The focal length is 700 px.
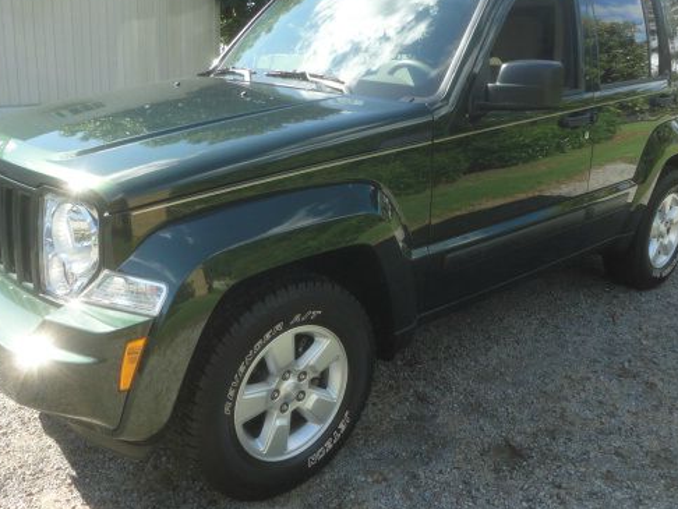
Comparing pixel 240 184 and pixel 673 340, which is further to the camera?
pixel 673 340

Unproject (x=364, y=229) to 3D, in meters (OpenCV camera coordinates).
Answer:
(0.09, -0.09, 2.54)

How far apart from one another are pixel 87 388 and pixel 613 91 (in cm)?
306

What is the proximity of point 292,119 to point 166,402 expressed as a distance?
1093 mm

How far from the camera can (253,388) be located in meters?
2.44

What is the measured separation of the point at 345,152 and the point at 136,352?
1.00 metres

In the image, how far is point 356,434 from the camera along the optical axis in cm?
302

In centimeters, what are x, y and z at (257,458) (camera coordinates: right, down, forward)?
(-29, 72, 249)

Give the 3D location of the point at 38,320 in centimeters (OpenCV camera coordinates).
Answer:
(-92, 20, 215)

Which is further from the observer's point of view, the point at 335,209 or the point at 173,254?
the point at 335,209

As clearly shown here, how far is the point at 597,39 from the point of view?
11.9ft

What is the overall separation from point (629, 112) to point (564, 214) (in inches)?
31.6

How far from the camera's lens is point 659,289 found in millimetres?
4754

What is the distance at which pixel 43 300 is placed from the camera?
2223 millimetres

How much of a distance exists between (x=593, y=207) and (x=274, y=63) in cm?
187

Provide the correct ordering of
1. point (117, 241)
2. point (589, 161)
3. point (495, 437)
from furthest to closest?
point (589, 161), point (495, 437), point (117, 241)

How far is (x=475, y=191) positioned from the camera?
3.03 meters

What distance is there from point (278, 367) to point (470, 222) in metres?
1.13

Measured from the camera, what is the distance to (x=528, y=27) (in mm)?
3387

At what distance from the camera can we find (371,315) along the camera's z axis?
2881mm

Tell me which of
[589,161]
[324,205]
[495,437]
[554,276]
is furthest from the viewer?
[554,276]

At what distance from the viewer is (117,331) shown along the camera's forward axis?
1.99m
